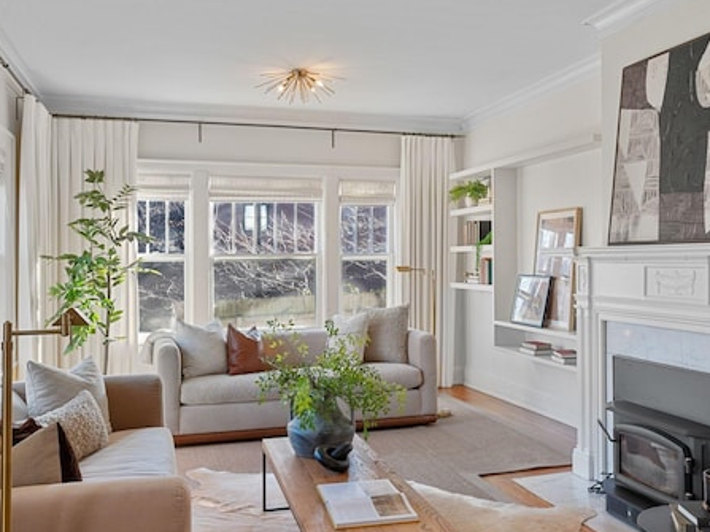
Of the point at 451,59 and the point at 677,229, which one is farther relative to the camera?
the point at 451,59

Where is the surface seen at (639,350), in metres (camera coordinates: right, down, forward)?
(1.51, 0.45, 3.64)

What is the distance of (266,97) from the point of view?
6121 millimetres

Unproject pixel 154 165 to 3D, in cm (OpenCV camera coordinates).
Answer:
(-182, -91, 651)

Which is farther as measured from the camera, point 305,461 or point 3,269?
point 3,269

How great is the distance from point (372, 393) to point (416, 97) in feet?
12.3

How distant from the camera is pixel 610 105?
3951mm

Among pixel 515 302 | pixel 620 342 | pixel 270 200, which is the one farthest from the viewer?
pixel 270 200

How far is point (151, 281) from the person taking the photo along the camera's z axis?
6582mm

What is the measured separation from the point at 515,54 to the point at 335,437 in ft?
10.0

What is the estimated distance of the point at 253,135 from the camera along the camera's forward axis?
6.77 meters

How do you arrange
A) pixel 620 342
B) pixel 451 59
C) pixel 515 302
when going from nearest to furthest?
pixel 620 342, pixel 451 59, pixel 515 302

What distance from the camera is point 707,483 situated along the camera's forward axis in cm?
188

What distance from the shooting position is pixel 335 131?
6.94m

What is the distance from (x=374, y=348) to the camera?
5.68 m

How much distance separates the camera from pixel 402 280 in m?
7.06

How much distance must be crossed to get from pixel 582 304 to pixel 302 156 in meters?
3.63

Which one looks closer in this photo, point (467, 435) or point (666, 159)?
point (666, 159)

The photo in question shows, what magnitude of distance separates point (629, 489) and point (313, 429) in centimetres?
166

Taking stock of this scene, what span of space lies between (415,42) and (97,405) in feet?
9.52

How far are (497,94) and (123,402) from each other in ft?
13.0

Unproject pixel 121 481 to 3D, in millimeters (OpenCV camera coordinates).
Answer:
(-673, 625, 2046)

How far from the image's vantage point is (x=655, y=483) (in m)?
3.30
